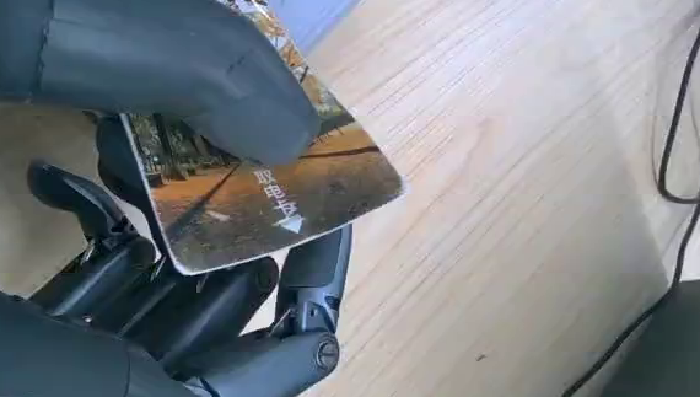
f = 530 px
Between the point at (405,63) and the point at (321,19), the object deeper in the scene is the point at (405,63).
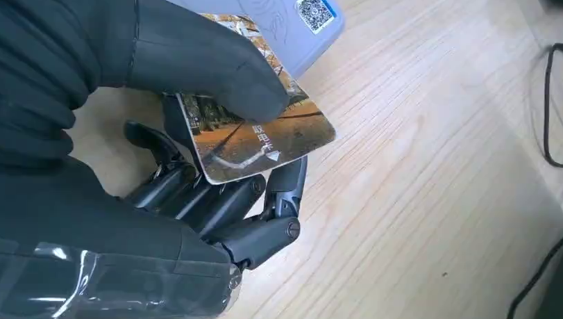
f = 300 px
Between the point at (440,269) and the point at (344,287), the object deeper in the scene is the point at (440,269).
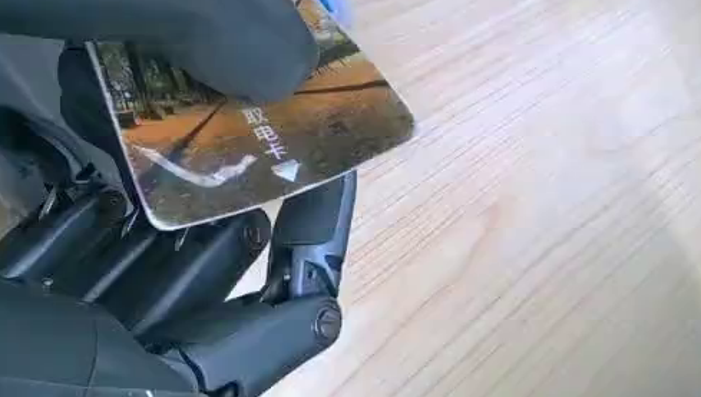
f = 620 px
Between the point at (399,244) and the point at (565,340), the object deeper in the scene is the point at (565,340).
